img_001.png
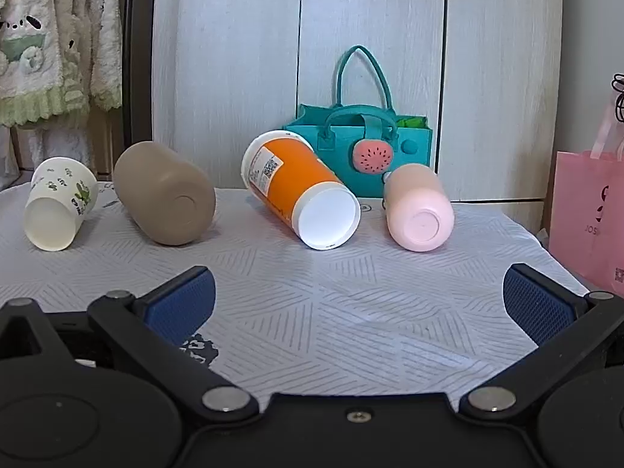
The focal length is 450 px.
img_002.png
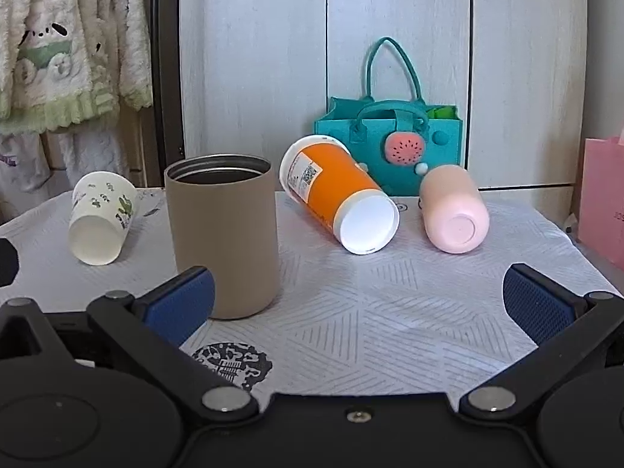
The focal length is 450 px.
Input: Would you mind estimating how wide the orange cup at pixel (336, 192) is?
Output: ~0.065m
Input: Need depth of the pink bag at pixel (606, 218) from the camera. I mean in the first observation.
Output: ~0.811m
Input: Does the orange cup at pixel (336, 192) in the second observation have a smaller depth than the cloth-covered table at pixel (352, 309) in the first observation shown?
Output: no
